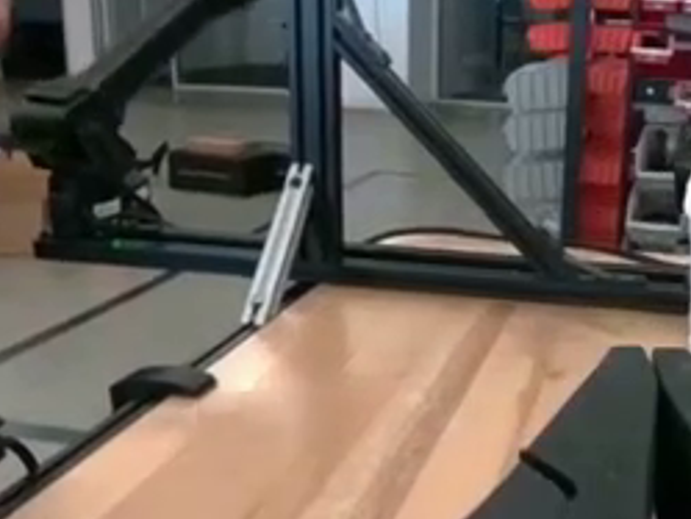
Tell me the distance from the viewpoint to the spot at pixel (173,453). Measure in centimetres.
53.7 centimetres.
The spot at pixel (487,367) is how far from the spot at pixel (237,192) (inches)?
126.7 inches.
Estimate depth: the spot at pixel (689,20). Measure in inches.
81.3 inches.
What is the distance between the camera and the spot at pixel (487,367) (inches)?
24.6 inches.
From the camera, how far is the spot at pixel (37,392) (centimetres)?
270.8 centimetres.
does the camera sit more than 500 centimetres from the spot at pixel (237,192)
No.
